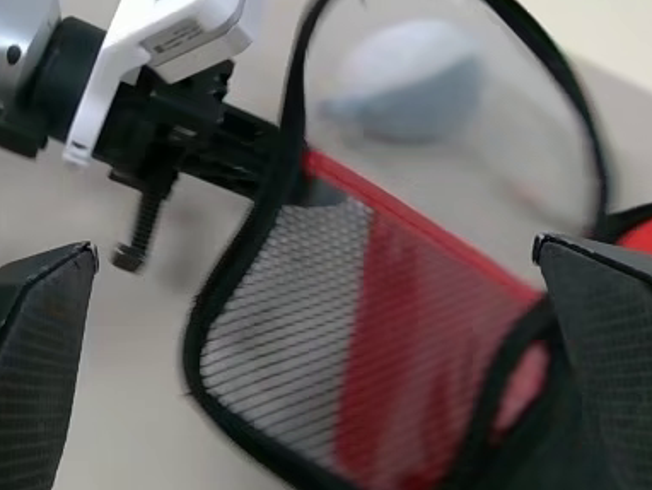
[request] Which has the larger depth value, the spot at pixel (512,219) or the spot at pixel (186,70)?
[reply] The spot at pixel (512,219)
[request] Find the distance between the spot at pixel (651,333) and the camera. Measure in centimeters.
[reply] 8.1 centimetres
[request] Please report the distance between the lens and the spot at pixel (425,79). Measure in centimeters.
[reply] 36.3 centimetres
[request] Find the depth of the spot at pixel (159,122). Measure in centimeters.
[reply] 24.1 centimetres
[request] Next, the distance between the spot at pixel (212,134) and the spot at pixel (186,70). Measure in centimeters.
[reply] 3.1 centimetres
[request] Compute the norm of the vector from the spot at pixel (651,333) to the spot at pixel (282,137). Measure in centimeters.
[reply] 21.3 centimetres
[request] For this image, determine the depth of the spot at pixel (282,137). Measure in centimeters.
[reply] 27.9 centimetres
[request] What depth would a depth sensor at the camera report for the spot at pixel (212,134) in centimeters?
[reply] 25.1 centimetres
